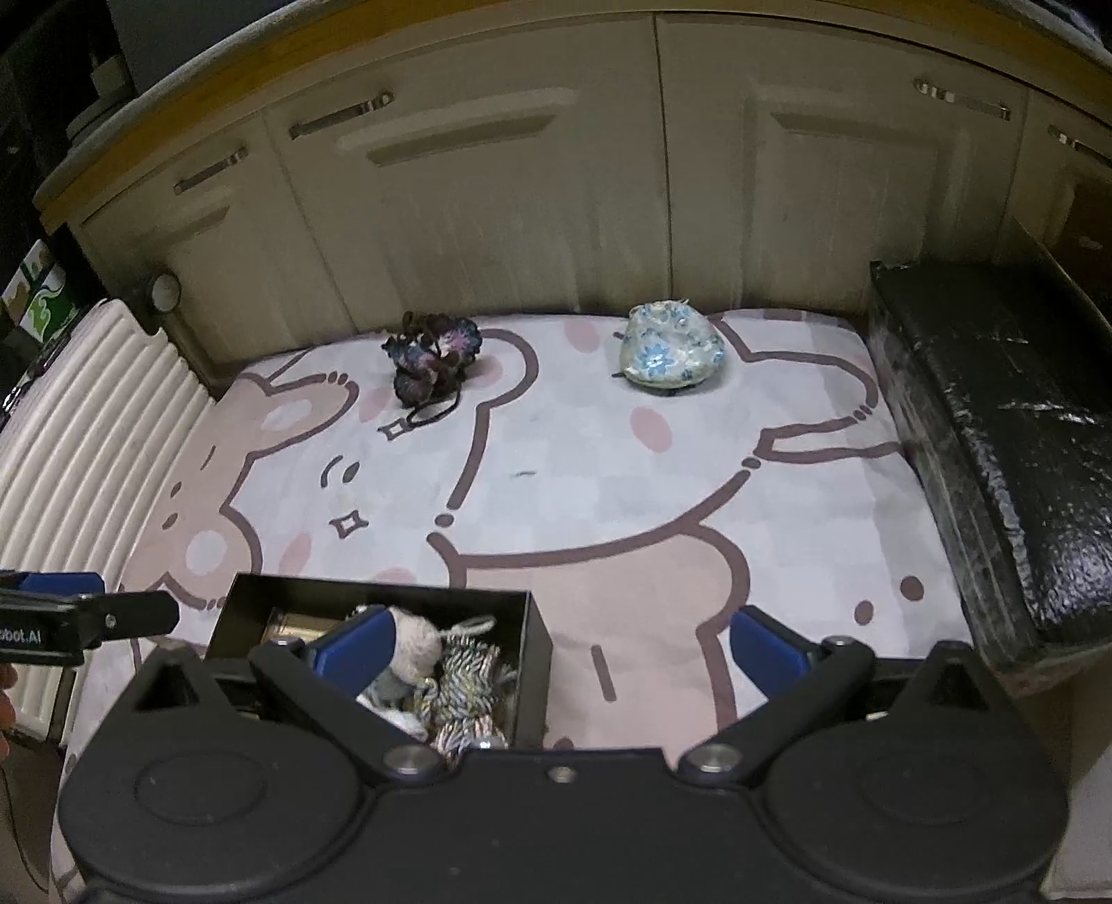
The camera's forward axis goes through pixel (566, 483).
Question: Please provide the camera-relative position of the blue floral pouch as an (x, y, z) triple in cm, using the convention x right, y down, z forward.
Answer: (8.4, -11.1, 40.6)

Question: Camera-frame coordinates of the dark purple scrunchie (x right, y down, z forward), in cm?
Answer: (-11.5, -10.1, 42.1)

